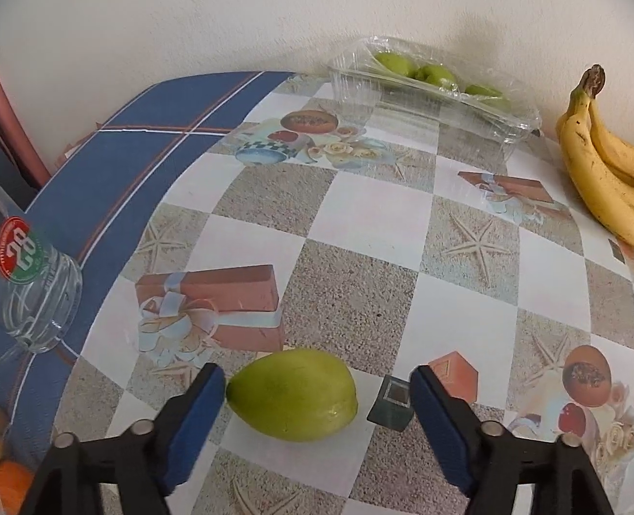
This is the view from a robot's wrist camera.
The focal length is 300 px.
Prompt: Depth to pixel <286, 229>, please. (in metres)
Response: Around 0.179 metres.

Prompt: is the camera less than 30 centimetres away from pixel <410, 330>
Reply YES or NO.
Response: YES

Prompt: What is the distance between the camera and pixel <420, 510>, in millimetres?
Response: It's 94 millimetres away.

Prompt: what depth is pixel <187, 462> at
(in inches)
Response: Roughly 2.4 inches.

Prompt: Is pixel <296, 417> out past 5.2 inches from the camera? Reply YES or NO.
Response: NO

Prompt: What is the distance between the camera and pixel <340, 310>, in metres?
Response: Looks like 0.152 metres.

